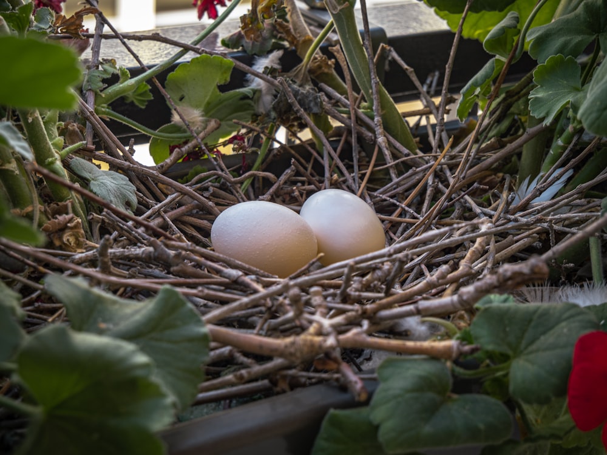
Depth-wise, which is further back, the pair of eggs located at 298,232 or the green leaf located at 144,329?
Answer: The pair of eggs
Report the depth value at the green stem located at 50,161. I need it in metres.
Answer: 0.30 metres
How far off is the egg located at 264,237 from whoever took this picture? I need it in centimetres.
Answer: 32 centimetres
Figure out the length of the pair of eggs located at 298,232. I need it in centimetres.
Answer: 6 centimetres
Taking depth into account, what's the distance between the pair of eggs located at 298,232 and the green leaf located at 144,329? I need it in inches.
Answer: 4 inches
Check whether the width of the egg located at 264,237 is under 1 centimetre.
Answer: No
